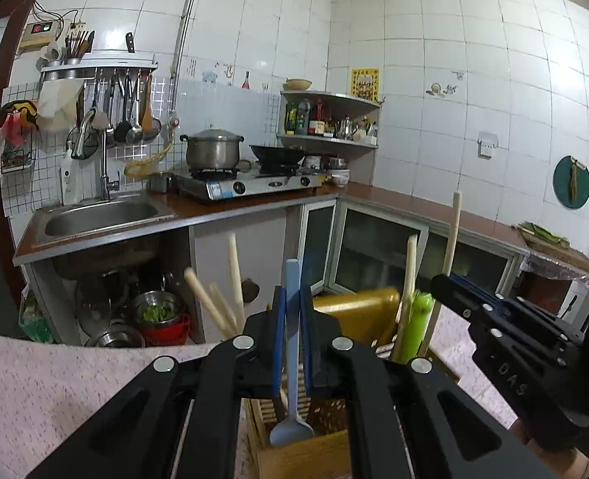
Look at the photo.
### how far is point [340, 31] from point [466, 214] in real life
The 3D distance between point [466, 214] and point [340, 31] comes to 1.81 meters.

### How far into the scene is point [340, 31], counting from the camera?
The distance from the camera to point [340, 31] is 1.65 meters.

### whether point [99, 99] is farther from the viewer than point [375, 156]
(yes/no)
no

